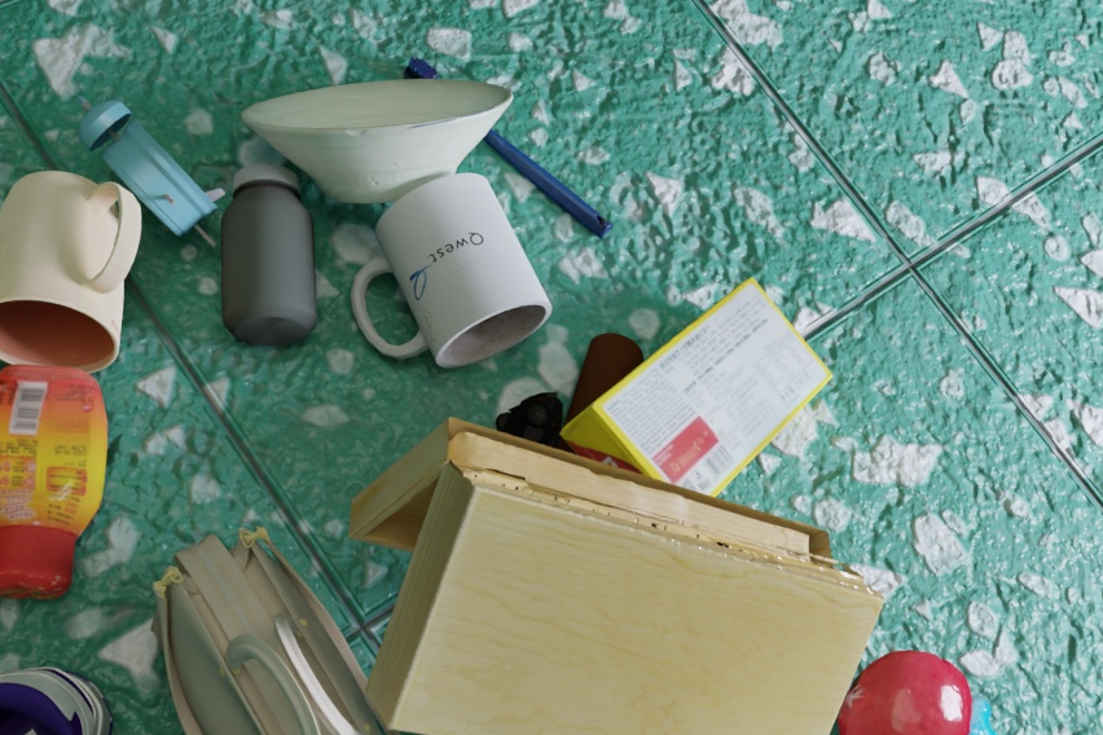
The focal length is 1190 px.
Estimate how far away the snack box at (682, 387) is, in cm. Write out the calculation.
Edge pixels: (577, 447), (766, 293)
Actual size ≈ 15.8 cm
Size in the image = √((766 - 577)² + (447 - 293)²) = 244 px
Depth = focal length · actual size / size in the image = 1190 · 15.8 / 244 = 77.1 cm
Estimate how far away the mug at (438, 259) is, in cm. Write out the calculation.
Edge pixels: (405, 194), (489, 358)
Actual size ≈ 12.1 cm
Size in the image = √((489 - 405)² + (358 - 194)²) = 184 px
Depth = focal length · actual size / size in the image = 1190 · 12.1 / 184 = 78.3 cm
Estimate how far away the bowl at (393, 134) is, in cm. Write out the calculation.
Edge pixels: (242, 120), (512, 95)
Actual size ≈ 17.9 cm
Size in the image = √((512 - 242)² + (120 - 95)²) = 271 px
Depth = focal length · actual size / size in the image = 1190 · 17.9 / 271 = 78.6 cm
